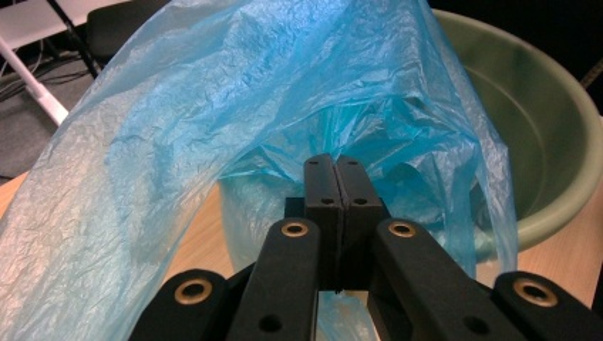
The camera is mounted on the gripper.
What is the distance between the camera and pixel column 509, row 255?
3.9 inches
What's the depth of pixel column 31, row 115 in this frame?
57.9 inches
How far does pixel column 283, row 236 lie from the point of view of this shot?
2.8 inches
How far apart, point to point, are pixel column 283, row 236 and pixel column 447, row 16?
9.6 inches
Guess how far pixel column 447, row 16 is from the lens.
9.3 inches
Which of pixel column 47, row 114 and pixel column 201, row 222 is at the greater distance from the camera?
pixel column 47, row 114
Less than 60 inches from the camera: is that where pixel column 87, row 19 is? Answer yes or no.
yes
